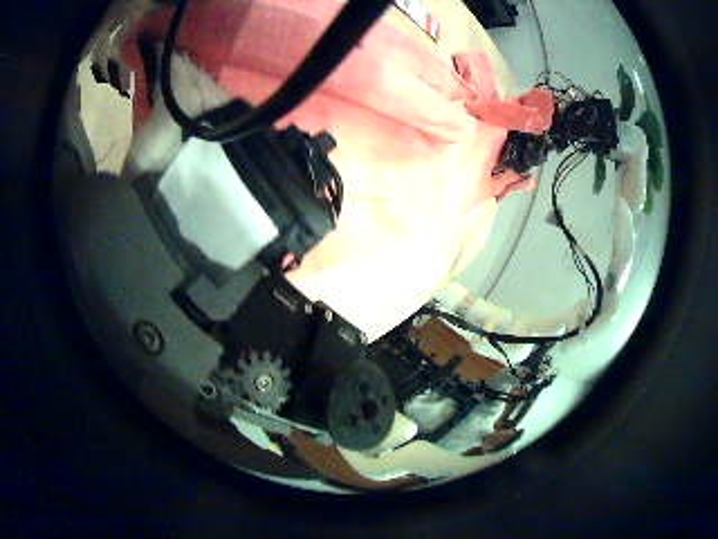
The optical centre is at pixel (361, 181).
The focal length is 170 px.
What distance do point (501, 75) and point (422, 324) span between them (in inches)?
75.88

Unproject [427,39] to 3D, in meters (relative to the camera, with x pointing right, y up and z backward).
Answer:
(0.083, 0.180, -0.164)

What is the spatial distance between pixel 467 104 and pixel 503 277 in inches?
57.52

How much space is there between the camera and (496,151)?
0.28 m

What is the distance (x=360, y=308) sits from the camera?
23.7 cm

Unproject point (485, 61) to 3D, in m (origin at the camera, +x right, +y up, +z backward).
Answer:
(0.272, 0.263, -0.264)

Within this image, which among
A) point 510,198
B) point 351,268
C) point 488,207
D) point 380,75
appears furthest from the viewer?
point 510,198

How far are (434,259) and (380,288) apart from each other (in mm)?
157

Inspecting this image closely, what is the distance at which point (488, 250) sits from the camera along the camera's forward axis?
104.2 cm

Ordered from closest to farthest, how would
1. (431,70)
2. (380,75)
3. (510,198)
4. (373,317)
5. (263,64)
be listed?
(263,64), (380,75), (431,70), (373,317), (510,198)

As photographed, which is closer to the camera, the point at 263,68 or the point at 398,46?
the point at 263,68

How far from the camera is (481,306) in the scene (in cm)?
39.1

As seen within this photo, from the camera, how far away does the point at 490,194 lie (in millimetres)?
326

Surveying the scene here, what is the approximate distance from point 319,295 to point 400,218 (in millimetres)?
138

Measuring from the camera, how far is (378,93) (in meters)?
0.12

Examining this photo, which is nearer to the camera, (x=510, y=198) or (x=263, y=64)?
(x=263, y=64)

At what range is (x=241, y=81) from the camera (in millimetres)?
83

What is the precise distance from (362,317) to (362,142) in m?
0.30

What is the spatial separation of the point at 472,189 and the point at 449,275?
340 mm

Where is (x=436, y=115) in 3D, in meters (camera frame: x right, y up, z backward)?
(0.074, 0.066, -0.154)

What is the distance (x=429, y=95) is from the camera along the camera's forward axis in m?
0.14

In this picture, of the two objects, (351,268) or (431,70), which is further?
(351,268)

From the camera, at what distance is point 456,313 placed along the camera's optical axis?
0.44 m
